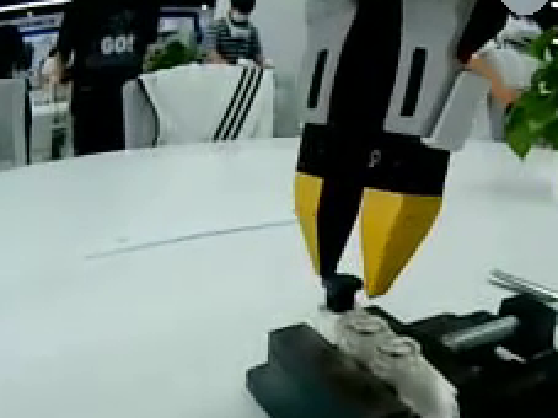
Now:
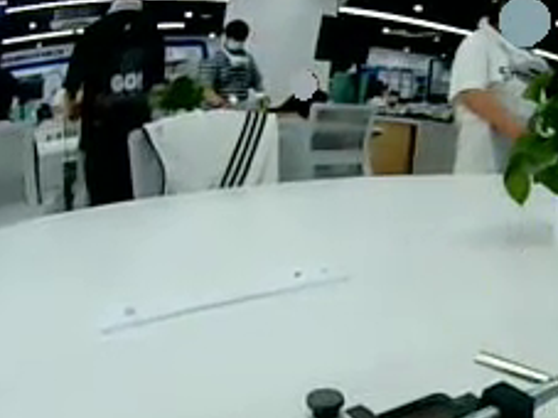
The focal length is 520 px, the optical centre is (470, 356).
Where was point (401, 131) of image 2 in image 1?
hidden
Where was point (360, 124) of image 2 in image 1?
hidden
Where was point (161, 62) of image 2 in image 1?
[153, 29]
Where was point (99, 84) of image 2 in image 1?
[89, 47]
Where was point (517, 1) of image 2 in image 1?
out of view
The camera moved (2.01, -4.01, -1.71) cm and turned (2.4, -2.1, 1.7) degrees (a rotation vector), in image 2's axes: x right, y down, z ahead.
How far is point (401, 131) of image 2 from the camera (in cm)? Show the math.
Same point in image 1: hidden, so can't triangulate
Depth by eye ≈ 491.5 cm
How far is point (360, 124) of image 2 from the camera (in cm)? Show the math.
Same point in image 1: hidden, so can't triangulate
Depth by eye ≈ 328.2 cm
